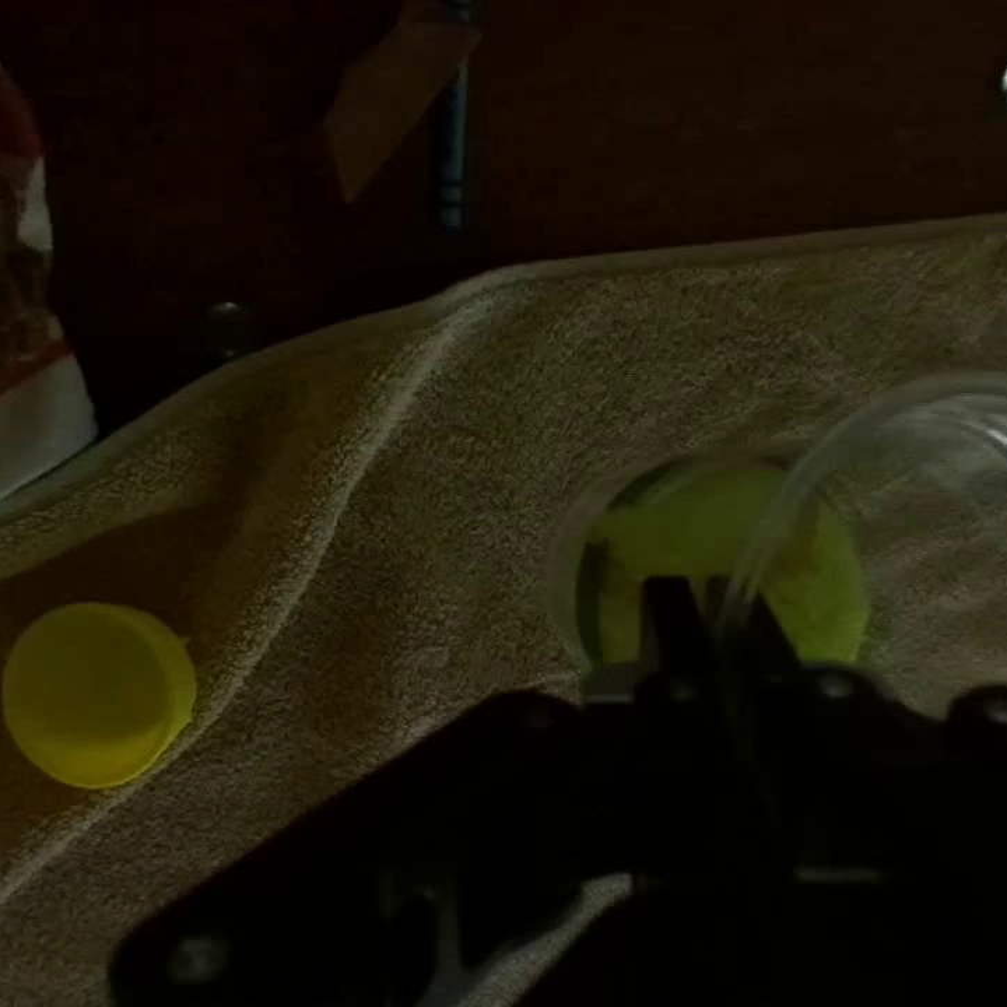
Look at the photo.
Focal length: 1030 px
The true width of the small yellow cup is 60 mm.
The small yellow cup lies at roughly 336 mm from the camera.
